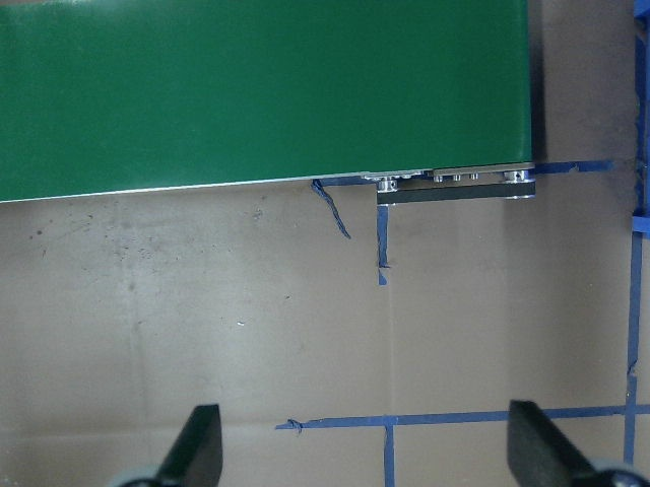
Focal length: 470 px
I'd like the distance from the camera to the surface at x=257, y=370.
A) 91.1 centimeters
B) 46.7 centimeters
B
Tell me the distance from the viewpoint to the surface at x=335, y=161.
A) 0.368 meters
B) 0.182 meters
A
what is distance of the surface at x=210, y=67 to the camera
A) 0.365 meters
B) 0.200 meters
A
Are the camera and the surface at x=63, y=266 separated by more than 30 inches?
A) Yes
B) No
B
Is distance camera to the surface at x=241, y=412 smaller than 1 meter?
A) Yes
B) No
A
